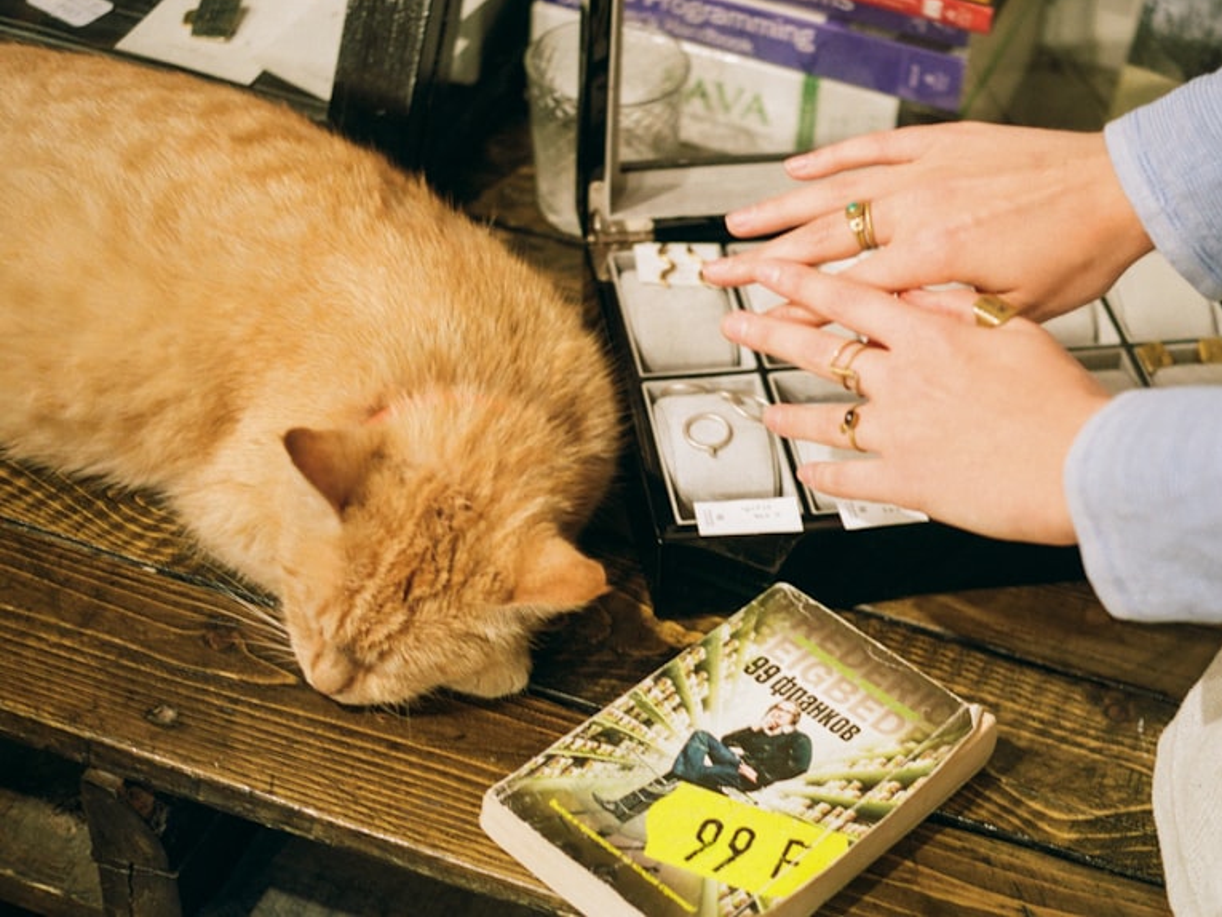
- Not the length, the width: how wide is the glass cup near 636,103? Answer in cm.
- In reality, the glass cup near 636,103 is 7.9 cm wide.
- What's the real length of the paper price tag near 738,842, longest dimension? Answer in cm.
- Along its longest axis, the paper price tag near 738,842 measures 6.7 cm.
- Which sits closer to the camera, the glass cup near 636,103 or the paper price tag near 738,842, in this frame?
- Weighing the glass cup near 636,103 against the paper price tag near 738,842 for camera distance, the nearer is the paper price tag.
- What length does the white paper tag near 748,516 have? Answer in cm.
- In the real world, the longest dimension of the white paper tag near 748,516 is about 4.1 cm.
